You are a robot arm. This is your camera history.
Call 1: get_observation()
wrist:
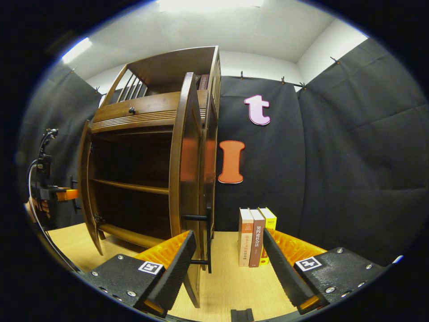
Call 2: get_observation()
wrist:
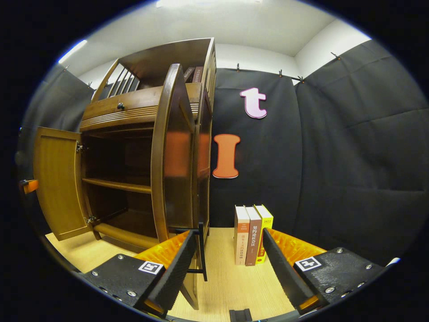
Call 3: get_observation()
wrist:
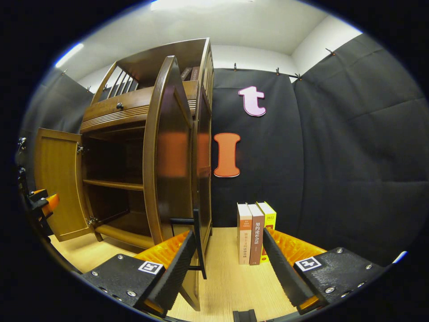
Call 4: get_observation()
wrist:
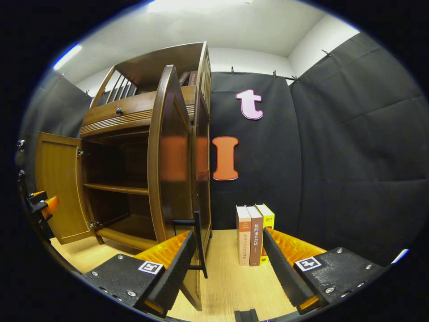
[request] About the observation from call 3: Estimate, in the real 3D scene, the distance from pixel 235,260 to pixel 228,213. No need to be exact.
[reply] 447mm.
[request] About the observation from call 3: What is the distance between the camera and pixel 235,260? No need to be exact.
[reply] 484mm.
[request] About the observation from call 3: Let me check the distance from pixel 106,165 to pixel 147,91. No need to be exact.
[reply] 665mm.
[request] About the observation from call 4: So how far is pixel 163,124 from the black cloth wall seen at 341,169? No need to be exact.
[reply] 906mm.
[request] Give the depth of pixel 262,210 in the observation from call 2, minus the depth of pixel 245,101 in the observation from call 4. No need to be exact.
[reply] -454mm.
